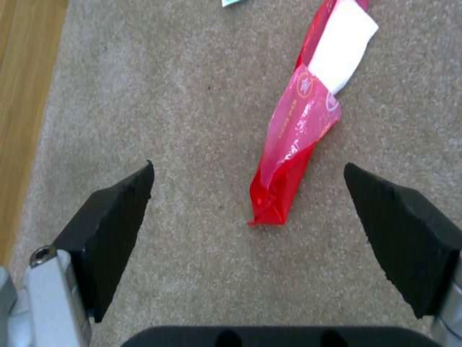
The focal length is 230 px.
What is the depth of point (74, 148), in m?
0.411
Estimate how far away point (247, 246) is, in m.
0.261
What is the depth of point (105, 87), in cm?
40.4
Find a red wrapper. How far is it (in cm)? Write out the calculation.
Position in the image: (307, 111)
Opposite edges: (277, 105), (330, 127)
Span in the image = √((330 − 277)² + (127 − 105)²) = 57 px
Physical span ≈ 5.4 cm
Depth = focal length × physical span ÷ span in the image = 230 × 5.4 ÷ 57 = 21.8 cm
